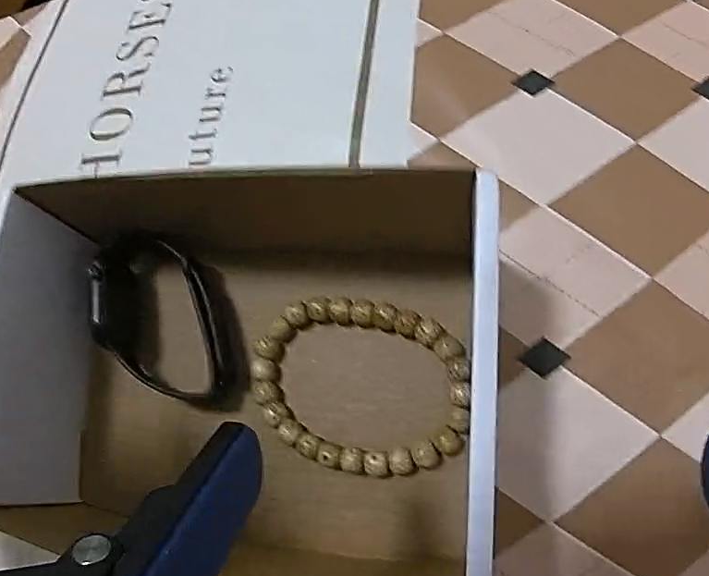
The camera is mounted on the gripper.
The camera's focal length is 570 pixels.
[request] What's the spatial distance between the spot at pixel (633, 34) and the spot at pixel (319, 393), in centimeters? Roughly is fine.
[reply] Roughly 21 centimeters
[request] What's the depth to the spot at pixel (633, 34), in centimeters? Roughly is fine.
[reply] Roughly 23 centimeters
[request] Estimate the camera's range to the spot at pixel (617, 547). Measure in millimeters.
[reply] Roughly 172 millimeters
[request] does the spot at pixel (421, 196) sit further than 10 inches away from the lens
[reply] No
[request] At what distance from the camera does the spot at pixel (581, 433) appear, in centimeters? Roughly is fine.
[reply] Roughly 19 centimeters
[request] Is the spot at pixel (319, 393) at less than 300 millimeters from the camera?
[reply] Yes
